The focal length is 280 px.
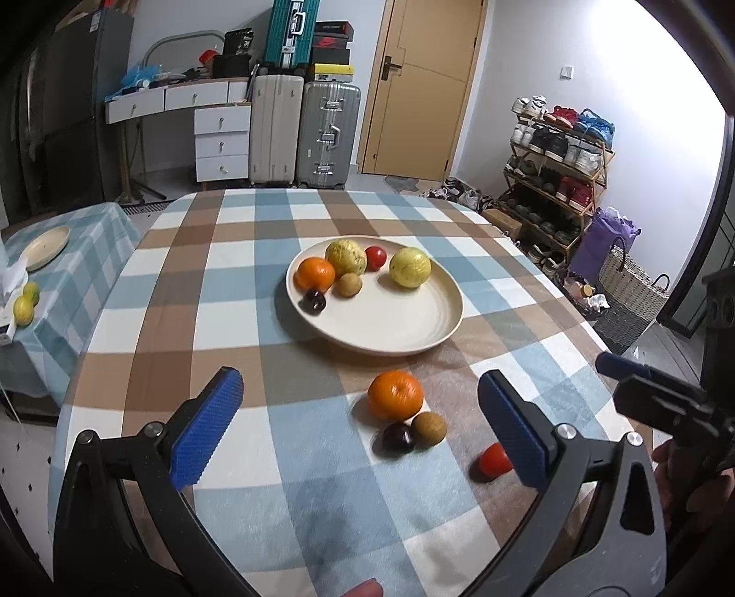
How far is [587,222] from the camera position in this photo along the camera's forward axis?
4.607ft

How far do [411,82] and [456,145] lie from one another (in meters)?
1.031

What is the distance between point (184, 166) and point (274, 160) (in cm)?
95.7

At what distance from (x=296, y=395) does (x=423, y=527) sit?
0.164m

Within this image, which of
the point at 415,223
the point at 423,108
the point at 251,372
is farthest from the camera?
the point at 423,108

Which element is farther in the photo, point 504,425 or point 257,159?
point 257,159

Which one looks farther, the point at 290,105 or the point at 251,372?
the point at 290,105

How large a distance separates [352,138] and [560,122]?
1603 millimetres

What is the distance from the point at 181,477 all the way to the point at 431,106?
350.0 cm

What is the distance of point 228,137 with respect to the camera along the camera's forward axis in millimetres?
1710

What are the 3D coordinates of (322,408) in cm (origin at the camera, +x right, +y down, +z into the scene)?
(-3.4, 10.9, 23.8)

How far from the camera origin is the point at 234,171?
1913mm

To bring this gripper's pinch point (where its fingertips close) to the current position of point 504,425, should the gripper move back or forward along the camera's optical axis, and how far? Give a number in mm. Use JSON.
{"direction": "back", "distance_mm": 51}

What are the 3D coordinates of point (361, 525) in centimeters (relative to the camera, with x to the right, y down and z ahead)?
(0.1, 17.8, 15.7)

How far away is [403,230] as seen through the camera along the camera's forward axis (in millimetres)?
560

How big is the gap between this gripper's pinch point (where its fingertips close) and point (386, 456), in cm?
13.6

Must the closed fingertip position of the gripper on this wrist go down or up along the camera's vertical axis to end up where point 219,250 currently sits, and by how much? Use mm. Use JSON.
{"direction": "up", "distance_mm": 94}

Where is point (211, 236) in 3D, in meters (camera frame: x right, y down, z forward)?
(-0.256, -0.090, 0.433)

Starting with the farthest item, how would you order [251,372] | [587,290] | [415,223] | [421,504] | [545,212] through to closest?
[545,212]
[587,290]
[415,223]
[251,372]
[421,504]

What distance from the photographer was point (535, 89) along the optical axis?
1808mm

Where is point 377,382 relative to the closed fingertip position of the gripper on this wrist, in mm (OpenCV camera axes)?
(15, 45, 100)

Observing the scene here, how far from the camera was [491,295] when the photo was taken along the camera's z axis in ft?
1.401

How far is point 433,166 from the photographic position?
3209 millimetres

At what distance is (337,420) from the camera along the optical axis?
23.2cm

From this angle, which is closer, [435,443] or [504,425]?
[504,425]

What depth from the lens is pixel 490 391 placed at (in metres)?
0.092

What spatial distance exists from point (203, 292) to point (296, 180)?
83.76 inches
